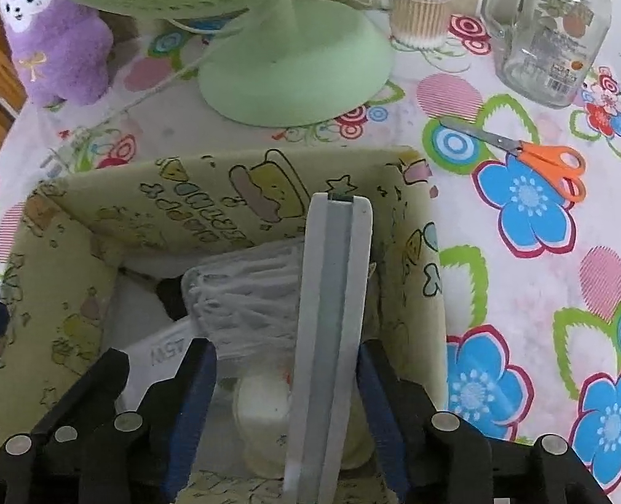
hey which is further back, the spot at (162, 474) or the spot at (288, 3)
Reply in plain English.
Of the spot at (162, 474) and the spot at (288, 3), the camera is farther from the spot at (288, 3).
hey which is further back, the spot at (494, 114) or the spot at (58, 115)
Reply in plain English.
Of the spot at (494, 114) and the spot at (58, 115), the camera is farther from the spot at (58, 115).
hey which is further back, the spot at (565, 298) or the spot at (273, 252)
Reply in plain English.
Of the spot at (565, 298) and the spot at (273, 252), the camera is farther from the spot at (565, 298).
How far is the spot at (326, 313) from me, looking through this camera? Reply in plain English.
From the lens, the spot at (326, 313) is about 4.6 inches away.
